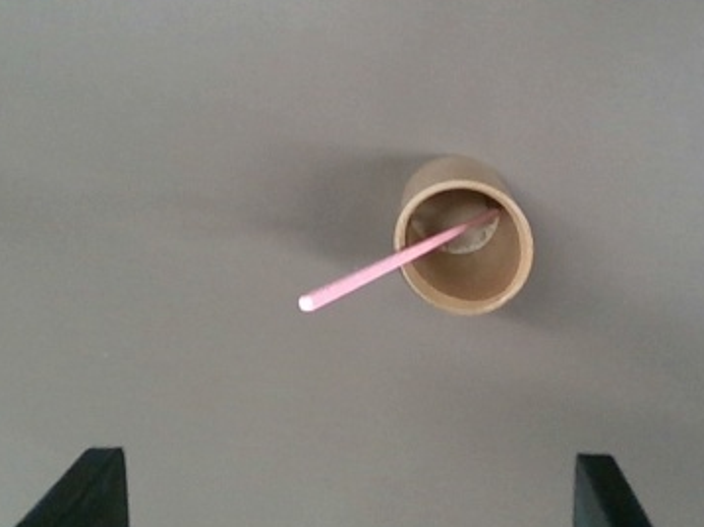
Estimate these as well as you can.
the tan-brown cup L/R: right
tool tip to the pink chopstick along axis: 0.257 meters
